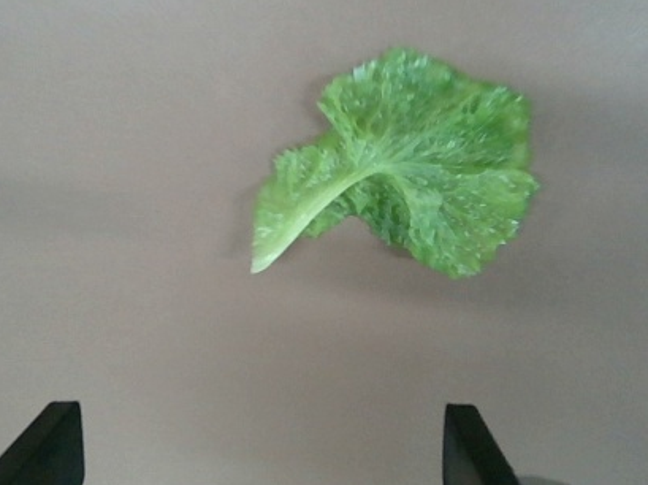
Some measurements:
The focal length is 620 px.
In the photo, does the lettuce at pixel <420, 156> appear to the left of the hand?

no

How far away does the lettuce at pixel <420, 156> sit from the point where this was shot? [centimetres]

33.7

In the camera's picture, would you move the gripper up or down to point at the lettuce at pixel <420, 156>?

up

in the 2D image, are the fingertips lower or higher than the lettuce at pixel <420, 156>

lower

